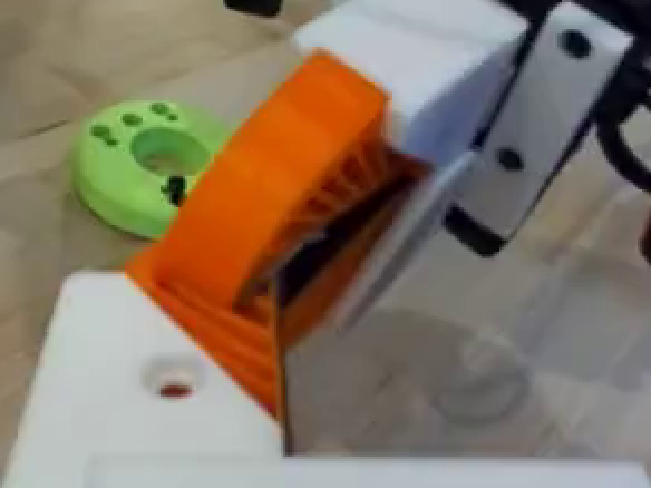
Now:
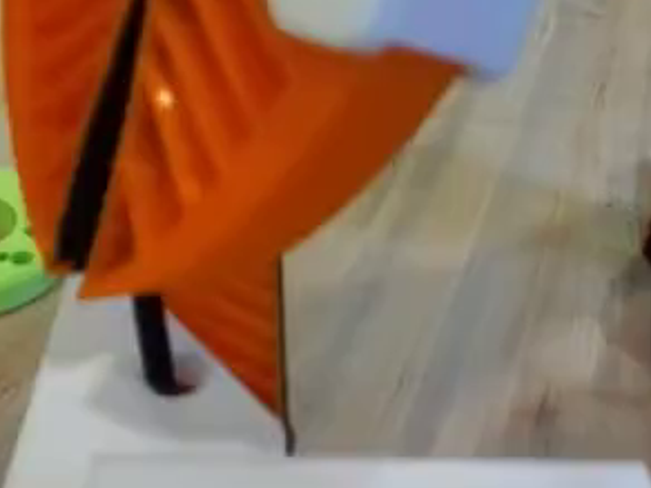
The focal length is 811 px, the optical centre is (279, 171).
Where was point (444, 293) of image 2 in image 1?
[613, 352]
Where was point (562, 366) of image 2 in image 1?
out of view
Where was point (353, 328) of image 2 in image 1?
[514, 357]
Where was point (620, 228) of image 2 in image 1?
out of view
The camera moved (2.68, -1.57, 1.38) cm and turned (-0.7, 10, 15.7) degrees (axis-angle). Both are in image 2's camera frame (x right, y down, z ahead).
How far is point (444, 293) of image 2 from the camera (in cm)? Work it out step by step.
Same point in image 1: (613, 352)
Lens distortion: small
With the camera's turn undone = (613, 352) rotated by (0.7, -10, -15.7) degrees = (490, 259)
Shift in x = 490 - 444 = 46 px
Pixels from centre = 490 - 279 = 211 px
Depth = (focal length * move right - pixels from centre * move ahead) / shift = (811 * 2.68 - 211 * 1.38) / 46 = (2173.48 - 291.18) / 46 = 1882.3 / 46 = 40.9 cm
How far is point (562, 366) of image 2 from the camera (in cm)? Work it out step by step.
Same point in image 1: out of view, so can't triangulate
Estimated depth ~ 38.5 cm
